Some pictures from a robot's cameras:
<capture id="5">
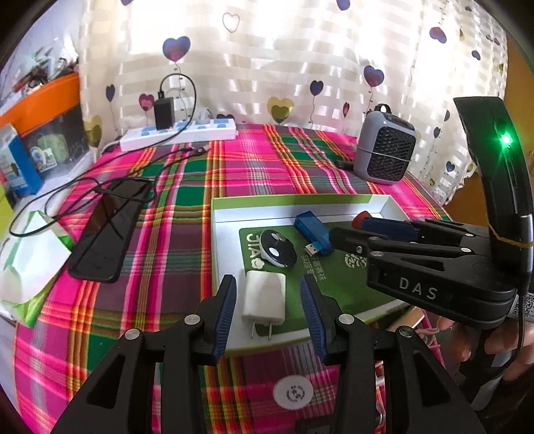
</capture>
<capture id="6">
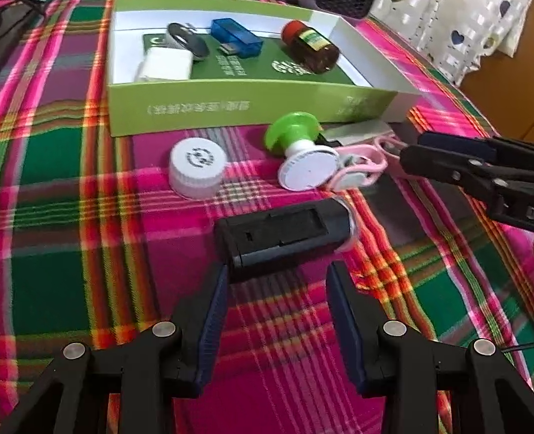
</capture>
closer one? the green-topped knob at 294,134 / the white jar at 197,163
The white jar.
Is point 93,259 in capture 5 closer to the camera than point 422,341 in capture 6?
No.
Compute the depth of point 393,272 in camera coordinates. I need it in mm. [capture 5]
81 mm.
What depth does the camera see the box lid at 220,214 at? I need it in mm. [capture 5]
218 mm.
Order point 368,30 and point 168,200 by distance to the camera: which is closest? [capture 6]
Point 168,200.
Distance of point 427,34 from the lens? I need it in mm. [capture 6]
761 mm.
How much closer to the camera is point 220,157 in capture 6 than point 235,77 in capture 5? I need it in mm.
235 mm.
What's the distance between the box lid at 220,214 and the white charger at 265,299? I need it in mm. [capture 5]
108 mm.
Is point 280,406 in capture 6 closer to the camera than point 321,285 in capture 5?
Yes.
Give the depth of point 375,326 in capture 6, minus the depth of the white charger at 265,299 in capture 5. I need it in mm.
-68 mm.
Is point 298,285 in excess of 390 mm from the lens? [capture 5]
No.
